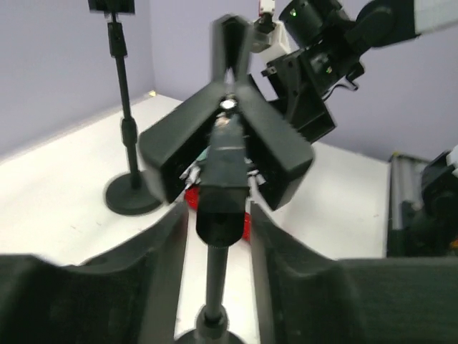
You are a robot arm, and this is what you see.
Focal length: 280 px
The forward distance from the fingertips along the gripper's axis to the tripod stand at <127, 195> is 20.1 centimeters.
Laterally, the tripod stand at <127, 195> lies away from the gripper tips by 17.1 centimeters left.
